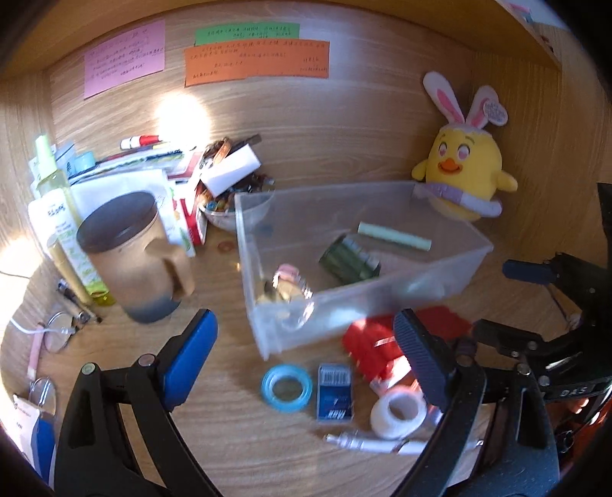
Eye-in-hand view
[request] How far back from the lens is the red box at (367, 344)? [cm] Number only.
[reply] 17.0
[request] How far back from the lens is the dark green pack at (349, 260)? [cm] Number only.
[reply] 22.3
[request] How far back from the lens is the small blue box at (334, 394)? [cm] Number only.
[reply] 15.7
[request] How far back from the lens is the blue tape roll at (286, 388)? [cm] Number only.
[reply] 16.7
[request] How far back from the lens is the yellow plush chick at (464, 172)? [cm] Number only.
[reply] 29.6
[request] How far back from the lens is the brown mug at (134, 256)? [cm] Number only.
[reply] 15.5
